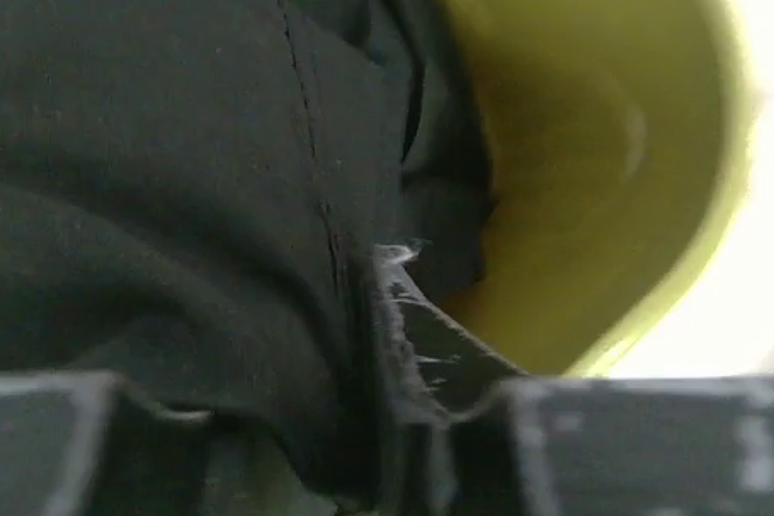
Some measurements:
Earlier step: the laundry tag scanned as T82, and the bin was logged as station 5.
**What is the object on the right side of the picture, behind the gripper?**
a yellow container

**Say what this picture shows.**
A close view from a gripper shows dark, frayed cloth in or beside a yellow container.

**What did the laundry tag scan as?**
The laundry tag scanned as T82.

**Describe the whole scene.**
A piece of dark fabric with a seam and frayed edges fills the left and middle of the view. A yellow container with a rounded rim is on the right, next to a very bright area. The dark jaws of a gripper show along the bottom edge.

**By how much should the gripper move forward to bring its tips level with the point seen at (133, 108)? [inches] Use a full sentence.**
The approach depth from the fingertips to the point seen at (133, 108) is about 0.6 in.

